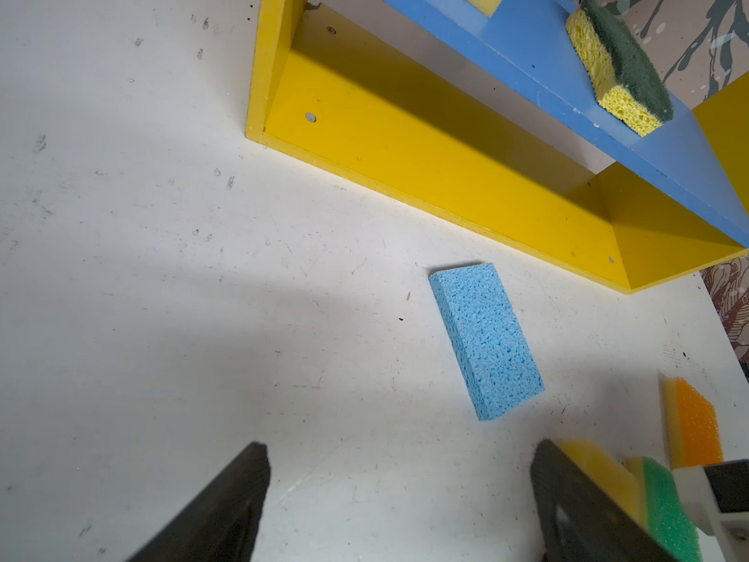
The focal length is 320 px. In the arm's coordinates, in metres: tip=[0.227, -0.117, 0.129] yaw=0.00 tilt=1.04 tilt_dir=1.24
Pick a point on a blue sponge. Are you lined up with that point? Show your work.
Blue sponge: pixel (498, 367)
Where the gripper would land if lowered vertically: (300, 453)
Offset right in the image ≈ 0.154 m
Offset up in the image ≈ 0.060 m
Image right, in the arm's axes = (cos(yaw), sin(yaw)) = (cos(0.00), sin(0.00)) = (1.000, 0.000)
Image up, in the arm's axes = (-sin(yaw), cos(yaw)) = (0.000, 1.000)
Move = offset right × image right + offset up × image up = 0.154 × (1.000, 0.000) + 0.060 × (0.000, 1.000) = (0.154, 0.060) m
New position = tip + move = (0.227, -0.117) + (0.154, 0.060) = (0.381, -0.057) m
Length of the move = √(0.154² + 0.060²) = 0.165 m
Lined up (within 0.02 m)? 0.165 ≥ 0.02, so no
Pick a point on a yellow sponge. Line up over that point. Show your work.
Yellow sponge: pixel (598, 465)
Where the gripper would land if lowered vertically: (300, 453)
Offset right in the image ≈ 0.243 m
Offset up in the image ≈ -0.009 m
Image right, in the arm's axes = (cos(yaw), sin(yaw)) = (cos(0.00), sin(0.00)) = (1.000, 0.000)
Image up, in the arm's axes = (-sin(yaw), cos(yaw)) = (0.000, 1.000)
Move = offset right × image right + offset up × image up = 0.243 × (1.000, 0.000) + (-0.009) × (0.000, 1.000) = (0.243, -0.009) m
New position = tip + move = (0.227, -0.117) + (0.243, -0.009) = (0.470, -0.126) m
Length of the move = √(0.243² + (-0.009)²) = 0.243 m
Lined up already (within 0.02 m)? 0.243 ≥ 0.02, so no
